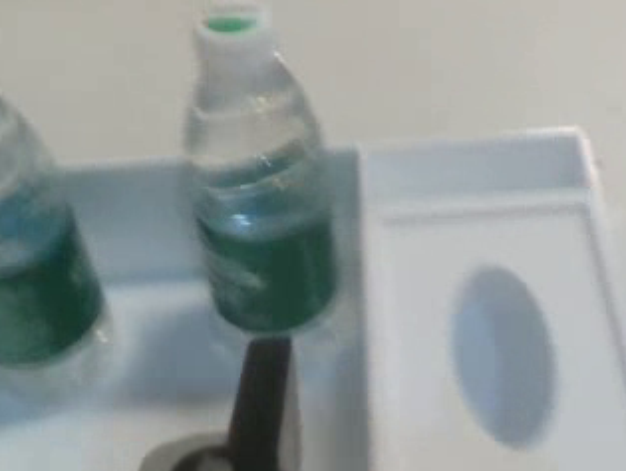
What's nearer the camera in this picture, pixel <597, 448> or the white box at <575, 157>? pixel <597, 448>
From the camera's point of view, is pixel <396, 169> more than 23 cm away? Return a boolean. true
Okay, pixel <38, 20> versus pixel <392, 152>: which one's closer to the camera? pixel <392, 152>
Pixel <183, 344> — depth? about 59.2 cm
What's the z-distance of pixel <104, 181> from the camera? about 56.8 cm
How far from the white box at <575, 157> is pixel <104, 181>? about 22.1 cm
Pixel <169, 161> — depth? about 56.1 cm
how far is pixel <38, 20> from pixel <396, 169> in real life about 32.7 cm
